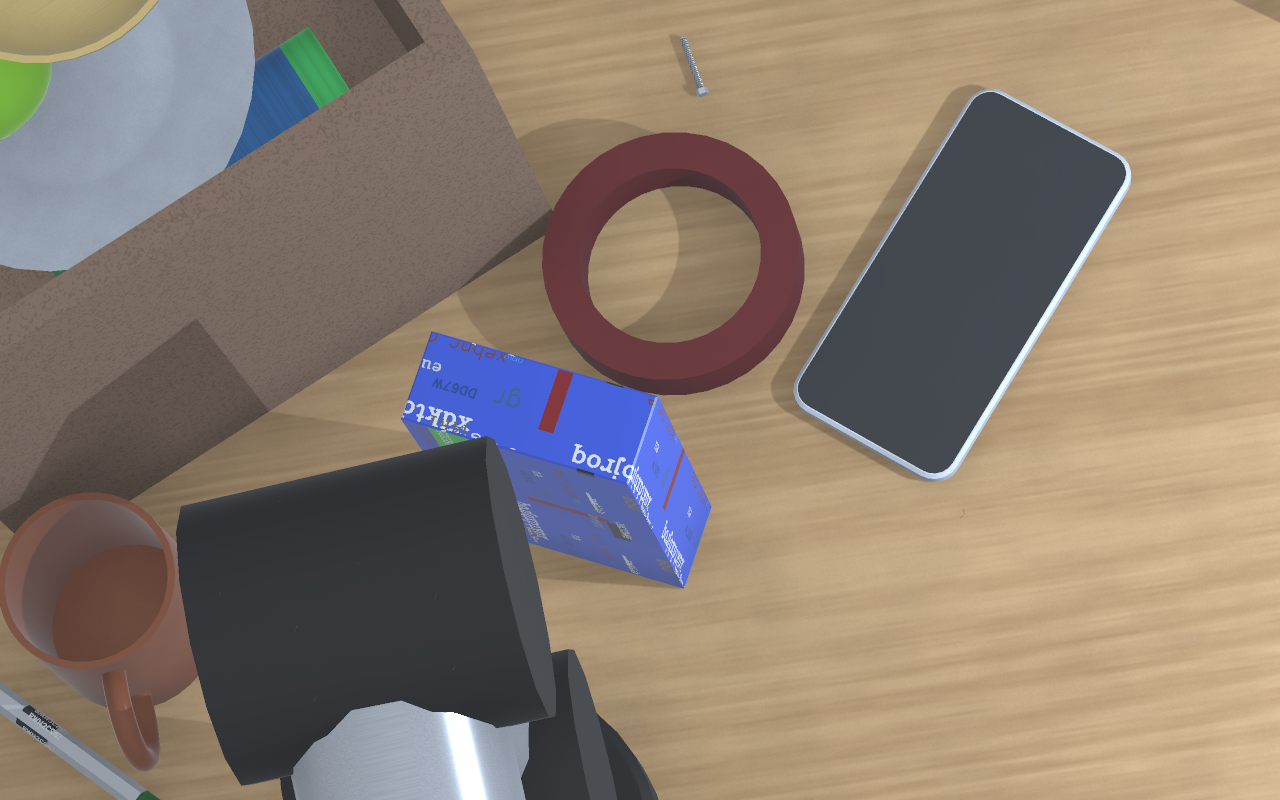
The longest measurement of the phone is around 0.16 metres.
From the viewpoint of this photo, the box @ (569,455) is 1.81 metres away.
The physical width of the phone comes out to 0.08 metres.
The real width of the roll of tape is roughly 0.11 metres.
